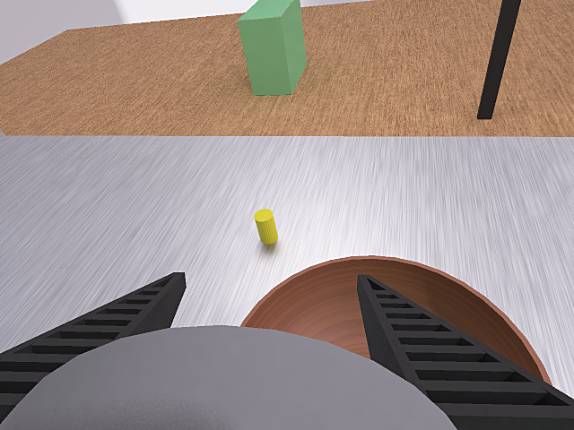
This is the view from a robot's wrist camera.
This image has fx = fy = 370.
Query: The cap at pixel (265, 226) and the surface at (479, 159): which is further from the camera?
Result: surface at (479, 159)
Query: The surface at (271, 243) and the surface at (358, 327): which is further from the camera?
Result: surface at (271, 243)
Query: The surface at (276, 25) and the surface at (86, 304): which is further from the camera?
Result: surface at (276, 25)
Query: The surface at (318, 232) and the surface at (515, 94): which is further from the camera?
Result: surface at (515, 94)
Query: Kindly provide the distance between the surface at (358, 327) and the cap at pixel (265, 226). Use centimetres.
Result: 12.3
